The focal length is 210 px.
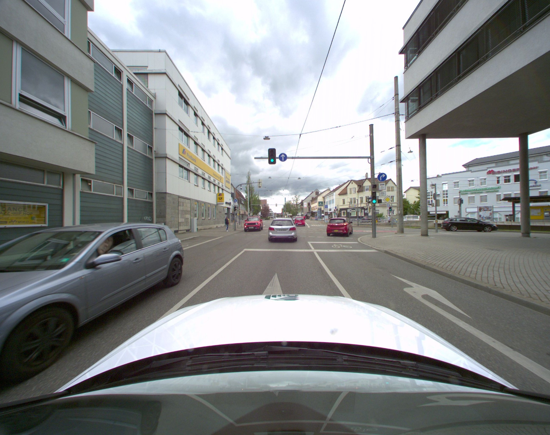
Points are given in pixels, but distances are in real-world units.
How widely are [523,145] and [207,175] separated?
94.7 ft

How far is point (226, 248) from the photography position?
1009 centimetres

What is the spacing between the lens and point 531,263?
6.32 m

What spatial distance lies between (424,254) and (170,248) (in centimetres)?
854

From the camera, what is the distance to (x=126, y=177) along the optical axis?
44.4ft

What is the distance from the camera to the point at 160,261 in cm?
411

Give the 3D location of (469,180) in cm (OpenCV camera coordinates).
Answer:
(3787, -713, 4098)

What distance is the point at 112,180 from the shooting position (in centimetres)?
1257

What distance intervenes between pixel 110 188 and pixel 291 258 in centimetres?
1314

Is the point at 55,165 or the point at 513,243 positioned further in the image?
the point at 513,243

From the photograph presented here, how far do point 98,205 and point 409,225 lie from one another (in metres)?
36.2

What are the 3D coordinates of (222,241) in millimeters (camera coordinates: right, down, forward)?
(-3632, 1613, 13196)

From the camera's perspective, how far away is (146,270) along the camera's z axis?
12.0 ft

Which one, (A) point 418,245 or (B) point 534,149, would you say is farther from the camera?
(B) point 534,149

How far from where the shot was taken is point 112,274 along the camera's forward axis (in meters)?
2.94

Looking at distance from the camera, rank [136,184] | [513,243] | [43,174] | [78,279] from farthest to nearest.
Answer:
1. [136,184]
2. [513,243]
3. [43,174]
4. [78,279]

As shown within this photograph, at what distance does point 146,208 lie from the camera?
15.6 m

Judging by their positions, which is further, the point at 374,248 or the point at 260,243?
the point at 260,243

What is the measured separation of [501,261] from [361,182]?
200 feet

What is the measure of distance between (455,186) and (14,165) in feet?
192

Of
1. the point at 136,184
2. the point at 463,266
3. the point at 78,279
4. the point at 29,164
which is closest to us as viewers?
the point at 78,279

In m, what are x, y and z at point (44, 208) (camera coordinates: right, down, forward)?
(-10.06, -0.32, 8.83)

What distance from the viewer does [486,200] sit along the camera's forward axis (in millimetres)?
39085
